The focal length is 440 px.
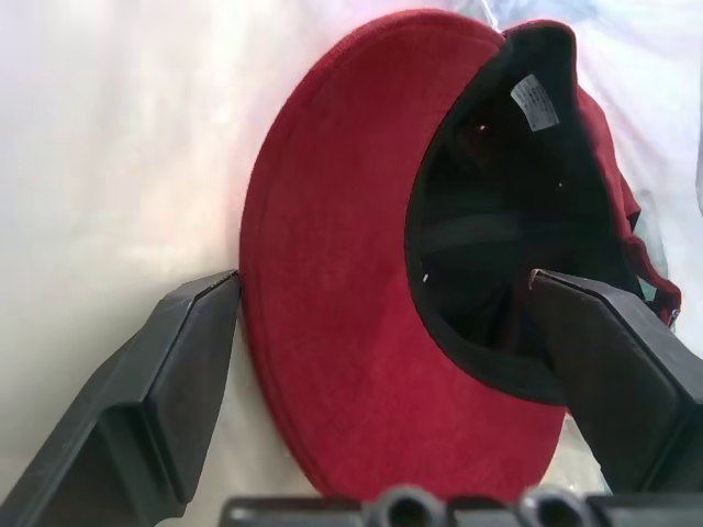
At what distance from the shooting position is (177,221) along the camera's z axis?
100 mm

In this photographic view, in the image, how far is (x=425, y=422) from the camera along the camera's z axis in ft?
0.480

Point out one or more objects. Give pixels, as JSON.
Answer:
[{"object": "cap", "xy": [363, 286]}]

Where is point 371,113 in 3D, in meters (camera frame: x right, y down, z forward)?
(0.006, -0.044, 0.124)

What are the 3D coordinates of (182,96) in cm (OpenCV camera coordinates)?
(-3.9, -4.0, 10.0)

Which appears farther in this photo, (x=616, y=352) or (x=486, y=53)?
(x=486, y=53)

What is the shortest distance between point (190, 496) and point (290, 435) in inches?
1.73

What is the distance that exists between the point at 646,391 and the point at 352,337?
3.23 inches

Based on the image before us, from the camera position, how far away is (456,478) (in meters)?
0.145

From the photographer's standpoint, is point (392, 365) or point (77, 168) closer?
point (77, 168)

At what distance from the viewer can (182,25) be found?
0.099 meters

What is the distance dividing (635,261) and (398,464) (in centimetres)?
13.6

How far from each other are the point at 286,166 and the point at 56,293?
0.057m

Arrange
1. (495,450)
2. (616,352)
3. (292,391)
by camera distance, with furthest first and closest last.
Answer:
(495,450)
(292,391)
(616,352)

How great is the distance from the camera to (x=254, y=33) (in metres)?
0.114

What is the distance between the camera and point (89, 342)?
0.085m

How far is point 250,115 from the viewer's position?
115 mm

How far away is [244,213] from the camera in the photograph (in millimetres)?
104
